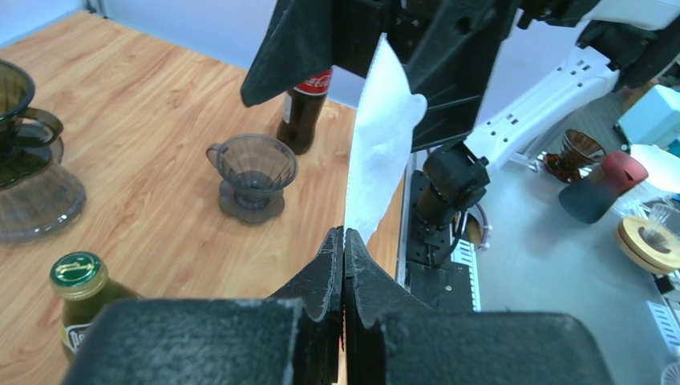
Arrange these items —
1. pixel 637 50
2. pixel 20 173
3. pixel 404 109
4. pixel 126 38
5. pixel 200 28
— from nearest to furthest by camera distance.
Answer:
pixel 404 109
pixel 20 173
pixel 637 50
pixel 126 38
pixel 200 28

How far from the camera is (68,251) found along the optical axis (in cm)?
39.1

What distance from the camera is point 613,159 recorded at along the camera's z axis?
0.646m

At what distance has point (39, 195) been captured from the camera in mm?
357

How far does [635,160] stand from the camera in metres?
0.654

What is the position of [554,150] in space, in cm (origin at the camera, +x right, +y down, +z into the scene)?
(50.0, -10.9, 82.7)

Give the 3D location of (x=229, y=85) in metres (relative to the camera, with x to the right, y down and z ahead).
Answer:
(-0.225, -0.214, 0.669)

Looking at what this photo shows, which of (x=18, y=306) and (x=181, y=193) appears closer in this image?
(x=18, y=306)

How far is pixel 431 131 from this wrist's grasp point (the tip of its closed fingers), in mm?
84

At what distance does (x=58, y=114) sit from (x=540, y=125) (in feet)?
2.238

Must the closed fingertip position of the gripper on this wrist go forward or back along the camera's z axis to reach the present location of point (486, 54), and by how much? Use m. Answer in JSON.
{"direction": "forward", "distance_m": 0.018}

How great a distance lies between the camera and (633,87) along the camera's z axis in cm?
43.0

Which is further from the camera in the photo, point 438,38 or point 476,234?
point 476,234

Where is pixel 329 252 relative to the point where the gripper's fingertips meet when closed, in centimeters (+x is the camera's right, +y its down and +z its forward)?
(-0.4, 0.1, -3.6)

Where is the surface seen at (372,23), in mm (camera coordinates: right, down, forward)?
(16, -105, 210)

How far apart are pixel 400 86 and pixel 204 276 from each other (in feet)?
1.205

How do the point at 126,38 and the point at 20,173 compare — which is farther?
the point at 126,38

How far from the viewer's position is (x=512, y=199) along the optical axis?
690 mm

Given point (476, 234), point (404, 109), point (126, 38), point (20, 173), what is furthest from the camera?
point (126, 38)

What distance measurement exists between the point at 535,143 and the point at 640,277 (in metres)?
0.331

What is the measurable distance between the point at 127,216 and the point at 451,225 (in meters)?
0.479

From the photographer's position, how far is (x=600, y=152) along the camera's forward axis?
29.41 inches

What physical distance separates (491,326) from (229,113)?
0.645 m

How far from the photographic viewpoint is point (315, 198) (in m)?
0.547

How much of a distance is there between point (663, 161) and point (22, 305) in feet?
3.503

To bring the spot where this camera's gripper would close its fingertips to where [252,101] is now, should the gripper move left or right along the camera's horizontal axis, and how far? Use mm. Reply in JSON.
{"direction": "left", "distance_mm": 57}

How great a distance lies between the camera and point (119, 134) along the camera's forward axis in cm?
51.7
